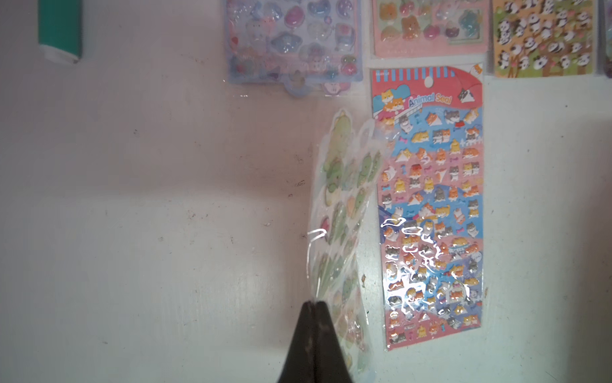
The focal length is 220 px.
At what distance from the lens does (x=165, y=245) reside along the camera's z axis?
162mm

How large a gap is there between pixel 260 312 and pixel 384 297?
104mm

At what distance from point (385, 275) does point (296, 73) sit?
0.165 metres

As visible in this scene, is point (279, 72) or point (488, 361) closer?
point (279, 72)

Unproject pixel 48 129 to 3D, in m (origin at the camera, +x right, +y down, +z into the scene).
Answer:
(-0.163, -0.037, 0.144)

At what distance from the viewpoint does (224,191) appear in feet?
0.533

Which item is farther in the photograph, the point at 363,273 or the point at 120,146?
the point at 363,273

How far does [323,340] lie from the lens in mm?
72

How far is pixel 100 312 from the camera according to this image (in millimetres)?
163

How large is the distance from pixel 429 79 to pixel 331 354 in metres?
0.186

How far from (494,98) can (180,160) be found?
0.812ft

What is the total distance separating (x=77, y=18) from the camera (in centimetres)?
13.4

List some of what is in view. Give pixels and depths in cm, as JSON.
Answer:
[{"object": "red sheet", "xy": [434, 207], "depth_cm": 18.5}, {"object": "table", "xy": [146, 201], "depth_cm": 15.7}]

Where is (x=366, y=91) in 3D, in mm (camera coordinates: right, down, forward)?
(45, -70, 165)

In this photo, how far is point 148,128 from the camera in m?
0.151

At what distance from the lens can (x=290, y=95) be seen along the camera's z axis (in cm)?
15.9

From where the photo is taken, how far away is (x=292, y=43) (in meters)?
0.155

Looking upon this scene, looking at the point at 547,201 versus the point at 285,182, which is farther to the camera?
the point at 547,201
